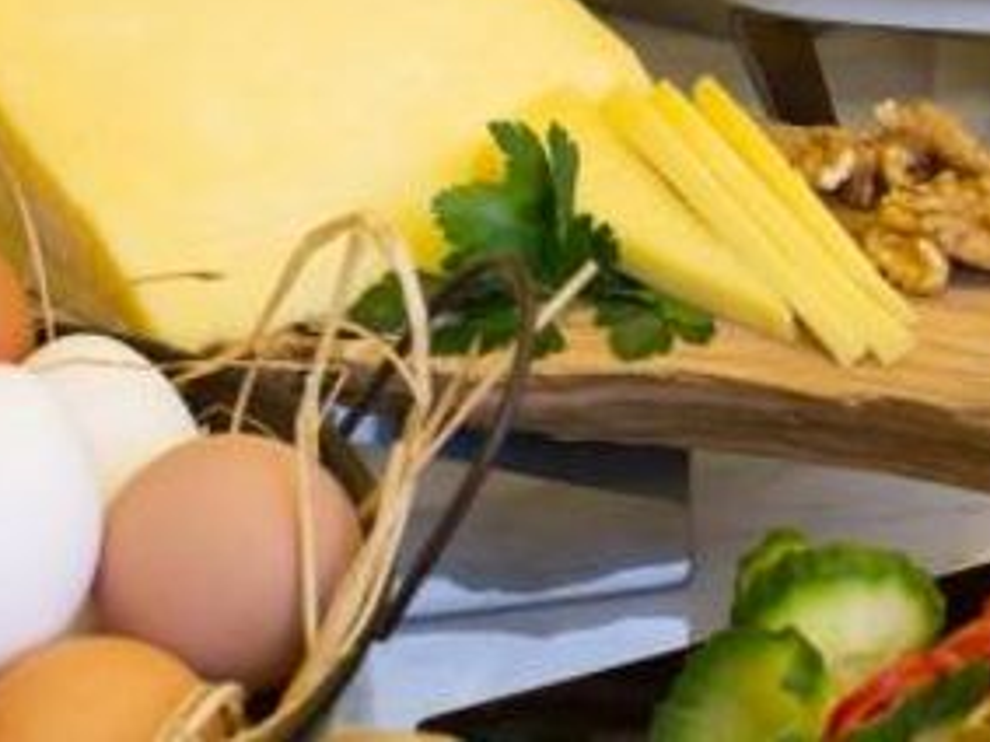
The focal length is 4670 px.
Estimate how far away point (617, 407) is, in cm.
117.9
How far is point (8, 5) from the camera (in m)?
1.249
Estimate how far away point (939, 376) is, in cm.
117.3
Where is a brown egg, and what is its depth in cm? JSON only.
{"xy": [222, 554], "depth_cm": 99.5}
